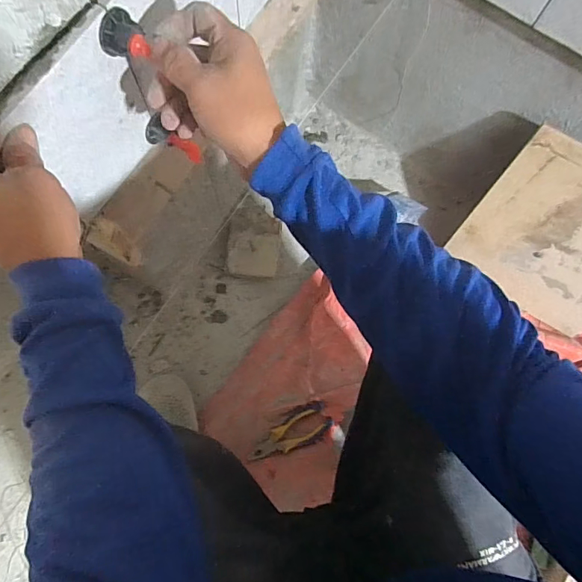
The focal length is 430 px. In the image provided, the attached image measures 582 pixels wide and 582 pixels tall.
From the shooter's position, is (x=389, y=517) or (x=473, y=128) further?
(x=473, y=128)

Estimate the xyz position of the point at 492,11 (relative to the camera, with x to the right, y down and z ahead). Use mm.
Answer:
(247, -335, 573)

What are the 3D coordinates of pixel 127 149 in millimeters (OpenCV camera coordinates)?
(-160, -133, 439)

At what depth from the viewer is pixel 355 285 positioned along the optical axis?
0.329 meters

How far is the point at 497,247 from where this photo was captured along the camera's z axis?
2.524 ft

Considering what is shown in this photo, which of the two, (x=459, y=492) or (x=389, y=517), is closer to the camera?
(x=459, y=492)

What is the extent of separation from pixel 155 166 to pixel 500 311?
0.386 meters

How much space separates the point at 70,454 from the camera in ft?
0.806

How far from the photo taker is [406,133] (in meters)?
0.823

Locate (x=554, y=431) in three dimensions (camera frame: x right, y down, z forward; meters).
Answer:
(0.160, 0.088, 0.256)

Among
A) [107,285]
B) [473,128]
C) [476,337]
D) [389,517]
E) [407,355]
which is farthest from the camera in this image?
[107,285]

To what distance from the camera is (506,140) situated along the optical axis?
713mm

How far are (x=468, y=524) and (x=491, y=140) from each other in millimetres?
604

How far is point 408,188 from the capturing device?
0.917m

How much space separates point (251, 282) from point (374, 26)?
1.446 ft

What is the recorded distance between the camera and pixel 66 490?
240 millimetres

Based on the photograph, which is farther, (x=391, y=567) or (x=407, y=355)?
(x=391, y=567)

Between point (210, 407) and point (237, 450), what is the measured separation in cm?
9.2

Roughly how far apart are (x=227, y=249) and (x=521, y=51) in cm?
52.4

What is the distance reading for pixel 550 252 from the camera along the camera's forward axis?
0.731 m

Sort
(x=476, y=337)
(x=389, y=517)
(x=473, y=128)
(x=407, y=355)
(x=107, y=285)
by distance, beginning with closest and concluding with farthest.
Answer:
1. (x=476, y=337)
2. (x=407, y=355)
3. (x=389, y=517)
4. (x=473, y=128)
5. (x=107, y=285)

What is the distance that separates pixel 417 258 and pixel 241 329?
1.783 ft

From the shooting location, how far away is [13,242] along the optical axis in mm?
279
